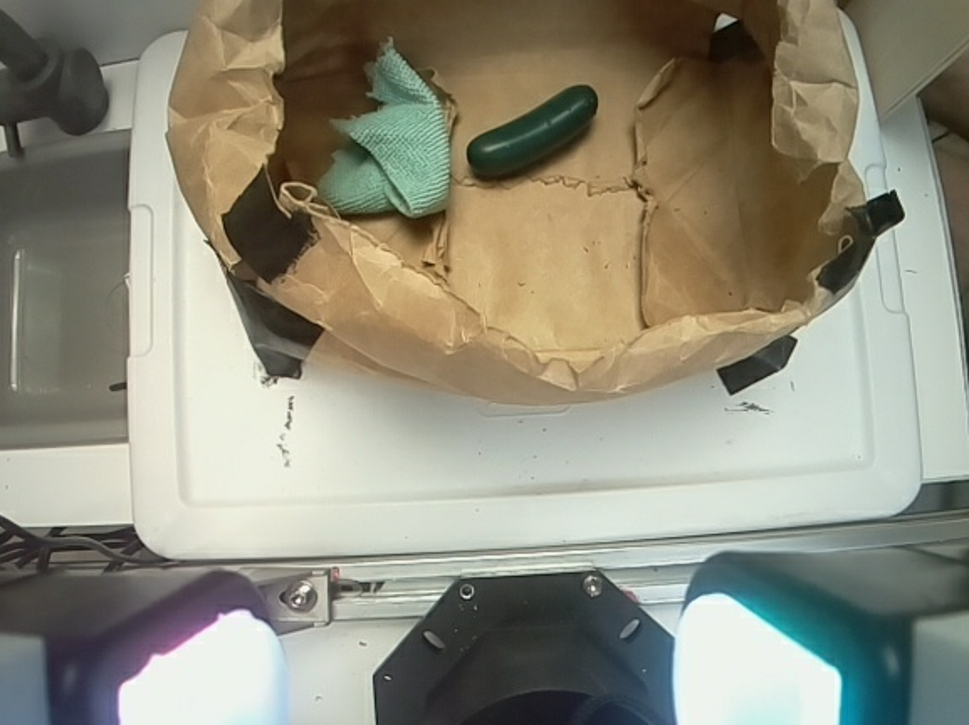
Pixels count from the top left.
will need to grip the pickle at (533, 131), how wide is it
[meters] 0.025 m
longest dimension the pickle at (533, 131)
[meters] 0.071 m
Can you tell how far the white board at (536, 453) is from the camera (meters)? 0.281 m
